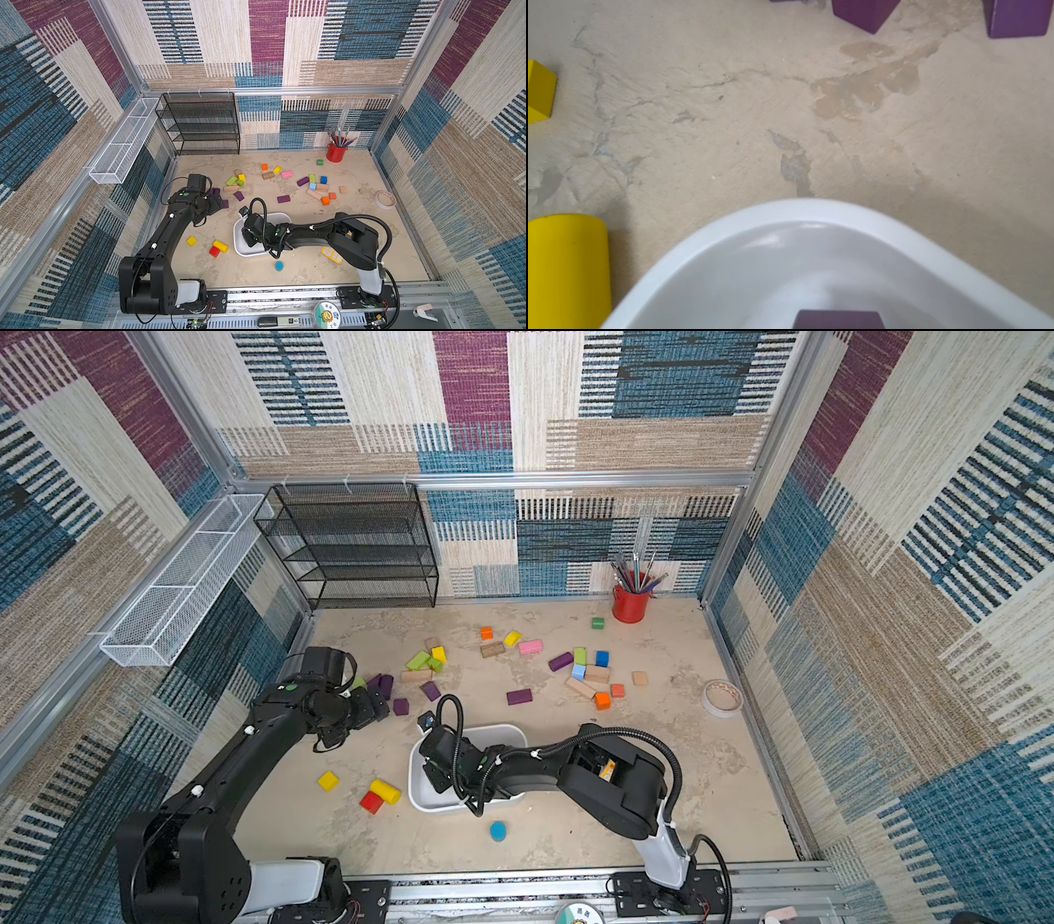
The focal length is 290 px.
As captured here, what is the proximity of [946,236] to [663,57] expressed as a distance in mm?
190

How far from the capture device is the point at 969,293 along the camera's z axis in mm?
53

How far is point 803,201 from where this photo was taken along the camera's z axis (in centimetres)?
7.0

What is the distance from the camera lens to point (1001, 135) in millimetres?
127

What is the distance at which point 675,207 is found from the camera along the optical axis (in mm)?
159

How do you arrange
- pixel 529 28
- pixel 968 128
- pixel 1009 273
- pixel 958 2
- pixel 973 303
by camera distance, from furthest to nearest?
pixel 529 28, pixel 958 2, pixel 968 128, pixel 1009 273, pixel 973 303

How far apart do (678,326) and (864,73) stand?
0.137 metres

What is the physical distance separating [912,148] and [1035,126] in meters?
0.059

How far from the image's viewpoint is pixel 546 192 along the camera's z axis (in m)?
0.184

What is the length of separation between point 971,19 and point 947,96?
49mm

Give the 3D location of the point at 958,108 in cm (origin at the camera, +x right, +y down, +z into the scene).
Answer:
(8.5, -2.6, 13.8)

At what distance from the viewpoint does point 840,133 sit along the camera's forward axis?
0.150 m

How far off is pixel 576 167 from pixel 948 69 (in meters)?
0.211

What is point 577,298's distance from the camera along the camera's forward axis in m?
0.128

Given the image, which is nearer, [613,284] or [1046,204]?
[1046,204]

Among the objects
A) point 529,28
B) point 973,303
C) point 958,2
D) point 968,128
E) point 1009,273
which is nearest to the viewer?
point 973,303

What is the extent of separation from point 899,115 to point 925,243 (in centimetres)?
9.8

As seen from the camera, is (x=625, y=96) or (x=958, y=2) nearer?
(x=958, y=2)

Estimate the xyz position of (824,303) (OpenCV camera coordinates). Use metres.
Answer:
(0.014, 0.055, 0.117)

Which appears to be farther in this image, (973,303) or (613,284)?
(613,284)

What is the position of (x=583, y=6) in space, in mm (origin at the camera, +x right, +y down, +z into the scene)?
(-141, -100, 241)

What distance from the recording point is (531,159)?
197 mm

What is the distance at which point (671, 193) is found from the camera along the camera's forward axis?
162 millimetres
